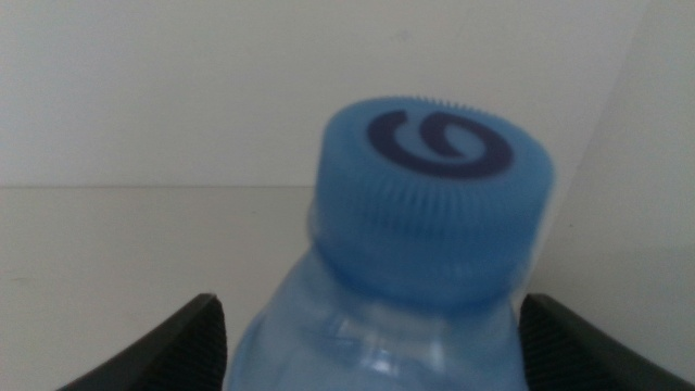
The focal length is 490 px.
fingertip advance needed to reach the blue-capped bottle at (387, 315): 13.3 centimetres.
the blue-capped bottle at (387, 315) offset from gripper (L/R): Right by 1.5 centimetres.
